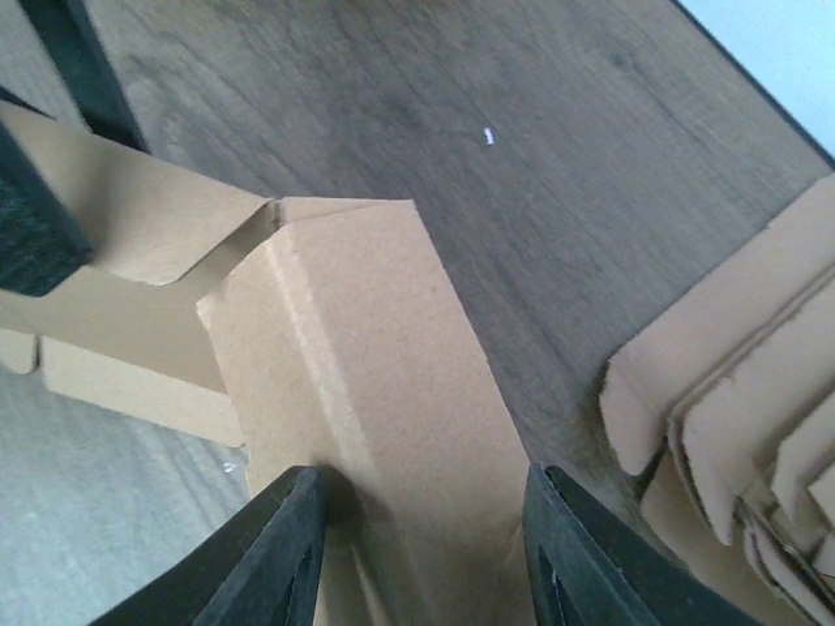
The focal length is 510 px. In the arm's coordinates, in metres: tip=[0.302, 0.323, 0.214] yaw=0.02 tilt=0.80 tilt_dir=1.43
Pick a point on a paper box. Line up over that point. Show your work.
Paper box: pixel (355, 374)
Where the gripper would land: (423, 496)
Offset right in the image ≈ -0.014 m
Offset up in the image ≈ 0.022 m
Image right, in the arm's axes = (cos(yaw), sin(yaw)) = (cos(0.02), sin(0.02)) = (1.000, 0.020)
Image up, in the arm's axes = (-sin(yaw), cos(yaw)) = (-0.020, 1.000)
Move = offset right * image right + offset up * image up = -0.014 * (1.000, 0.020) + 0.022 * (-0.020, 1.000) = (-0.014, 0.022) m
Target = tip + move = (0.302, 0.323) + (-0.014, 0.022) = (0.288, 0.345) m
Distance to move = sqrt((-0.014)^2 + 0.022^2) = 0.026 m
Already lined up (within 0.02 m)? 0.026 >= 0.02, so no
